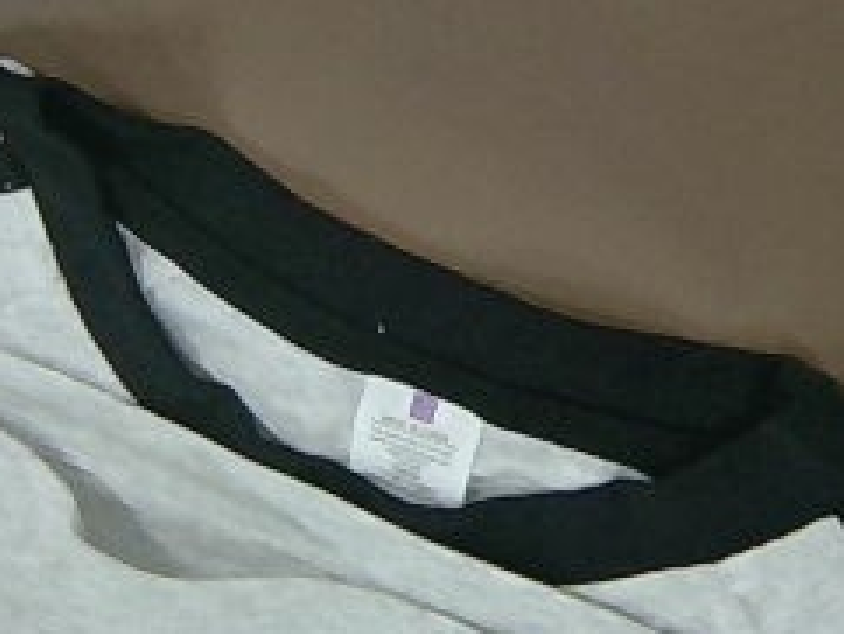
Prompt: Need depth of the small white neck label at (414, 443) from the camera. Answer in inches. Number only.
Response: 12.7

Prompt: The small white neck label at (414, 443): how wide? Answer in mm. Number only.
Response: 24

